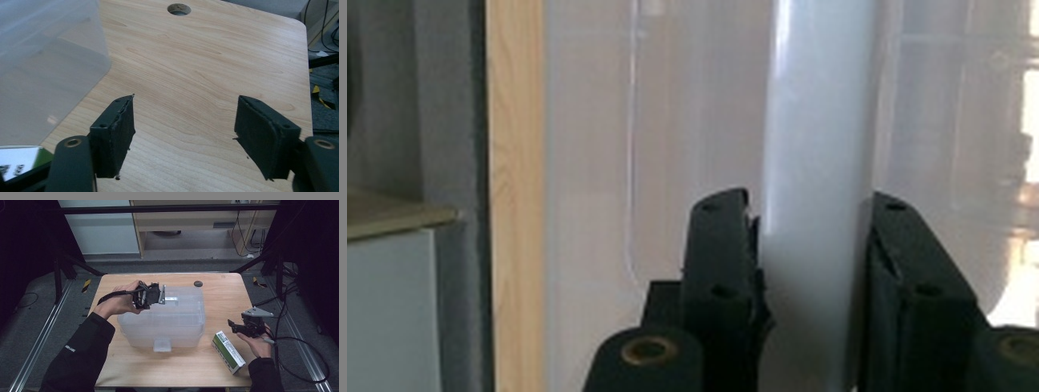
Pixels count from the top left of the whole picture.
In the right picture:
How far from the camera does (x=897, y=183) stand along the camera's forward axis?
0.301 metres

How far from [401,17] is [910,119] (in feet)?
5.032

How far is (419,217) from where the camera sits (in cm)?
146.3

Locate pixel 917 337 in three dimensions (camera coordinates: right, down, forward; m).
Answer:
(0.027, 0.017, 0.078)

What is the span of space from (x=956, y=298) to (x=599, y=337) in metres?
0.380

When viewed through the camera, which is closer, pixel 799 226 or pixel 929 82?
pixel 799 226

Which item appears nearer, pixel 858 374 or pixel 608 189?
pixel 858 374

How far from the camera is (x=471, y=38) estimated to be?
1432mm

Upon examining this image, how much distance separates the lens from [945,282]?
0.262 feet

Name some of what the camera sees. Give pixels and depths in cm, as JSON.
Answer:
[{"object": "white latch", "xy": [814, 285], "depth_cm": 9.2}]

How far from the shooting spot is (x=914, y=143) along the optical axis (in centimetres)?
29.5

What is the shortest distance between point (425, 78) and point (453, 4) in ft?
0.638

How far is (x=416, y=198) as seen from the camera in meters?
1.636

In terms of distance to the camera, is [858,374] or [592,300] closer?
[858,374]

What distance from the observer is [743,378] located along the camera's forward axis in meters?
0.082

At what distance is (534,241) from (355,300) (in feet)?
3.532

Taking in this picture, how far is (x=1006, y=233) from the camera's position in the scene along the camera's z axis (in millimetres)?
275

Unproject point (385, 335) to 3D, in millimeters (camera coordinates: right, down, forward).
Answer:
(-636, 290, 1422)
